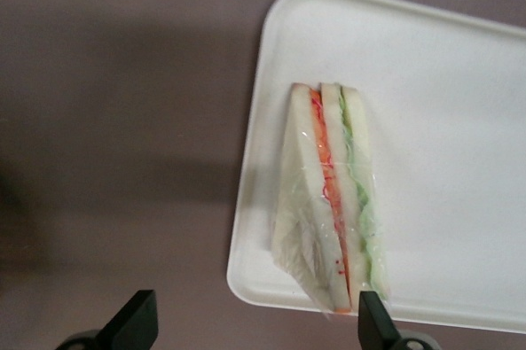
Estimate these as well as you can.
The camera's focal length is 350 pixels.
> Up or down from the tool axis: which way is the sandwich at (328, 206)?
Up
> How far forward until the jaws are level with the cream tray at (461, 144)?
12.0 centimeters
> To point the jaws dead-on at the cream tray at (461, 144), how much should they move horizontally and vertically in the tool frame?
Right: 15.2 centimeters / up: 6.5 centimeters
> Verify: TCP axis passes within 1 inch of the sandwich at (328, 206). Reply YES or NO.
NO
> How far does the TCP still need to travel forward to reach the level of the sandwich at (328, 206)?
4.9 centimeters
